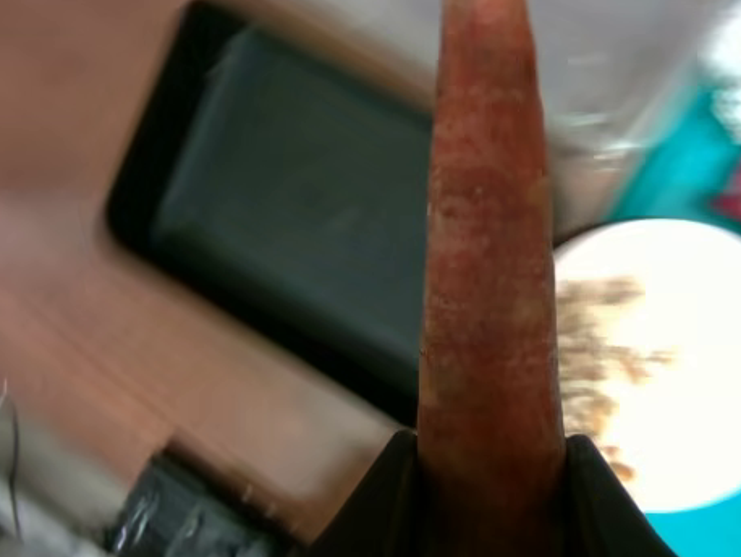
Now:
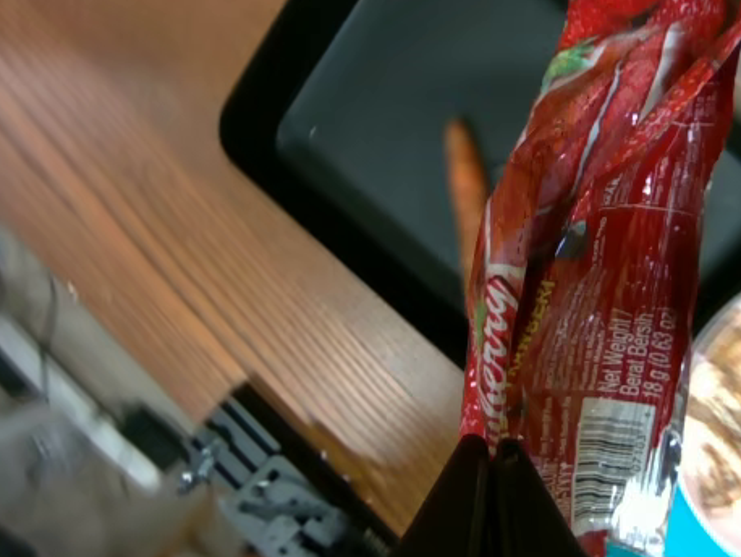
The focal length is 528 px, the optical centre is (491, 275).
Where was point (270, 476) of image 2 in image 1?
[198, 520]
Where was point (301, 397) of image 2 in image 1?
[224, 442]
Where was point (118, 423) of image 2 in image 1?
[96, 536]
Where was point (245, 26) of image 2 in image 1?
[124, 140]
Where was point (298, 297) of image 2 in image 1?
[203, 354]
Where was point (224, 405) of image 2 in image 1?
[152, 460]
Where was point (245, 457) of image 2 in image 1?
[174, 504]
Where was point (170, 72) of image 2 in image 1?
[68, 187]
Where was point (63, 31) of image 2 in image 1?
out of view
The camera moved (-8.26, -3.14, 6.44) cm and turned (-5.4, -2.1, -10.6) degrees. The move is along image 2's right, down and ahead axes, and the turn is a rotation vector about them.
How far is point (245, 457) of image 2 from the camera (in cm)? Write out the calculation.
Match in image 1: (174, 504)
Lens distortion: small
Without the rotation = (174, 504) rotated by (5.4, 2.1, 10.6) degrees = (178, 387)
Disparity in y = 387 − 457 = -70 px
Pixels from centre = 387 − 275 = 112 px
Depth = (focal length × move down − pixels from centre × move ahead) / disparity = (528 × (-3.14) − 112 × 6.44) / (-70) = (-1657.92 − 721.28) / (-70) = -2379.2 / (-70) = 34.0 cm
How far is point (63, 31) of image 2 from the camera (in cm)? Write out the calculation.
Match in image 1: out of view, so can't triangulate
Depth ≈ 34.8 cm
